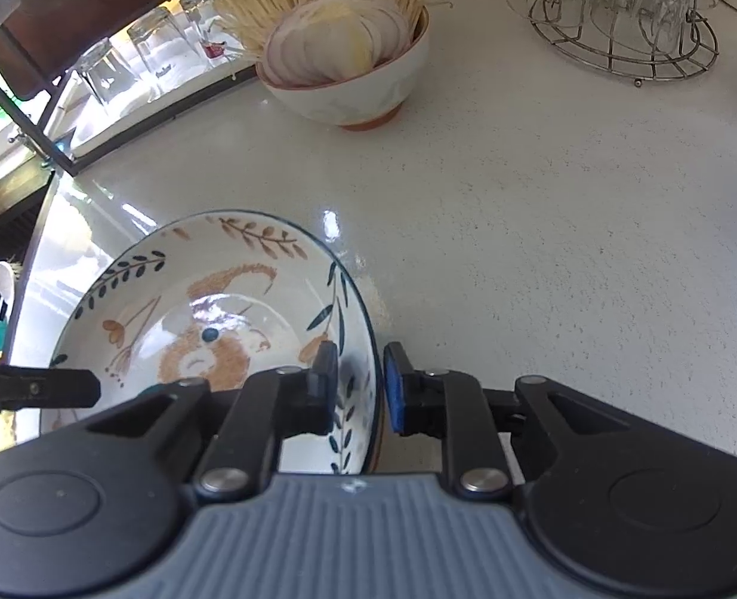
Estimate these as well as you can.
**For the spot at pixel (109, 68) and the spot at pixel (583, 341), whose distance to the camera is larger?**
the spot at pixel (109, 68)

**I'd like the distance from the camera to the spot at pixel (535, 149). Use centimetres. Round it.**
about 25 cm

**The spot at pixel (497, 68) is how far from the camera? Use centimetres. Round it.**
about 28 cm

